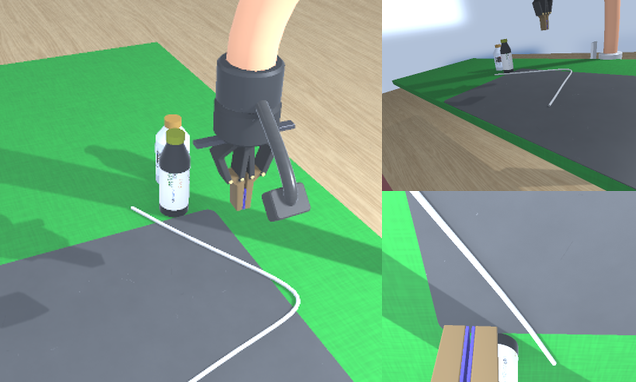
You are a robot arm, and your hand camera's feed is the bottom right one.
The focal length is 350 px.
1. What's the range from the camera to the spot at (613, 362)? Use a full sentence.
The z-distance from the camera to the spot at (613, 362) is 40.7cm.
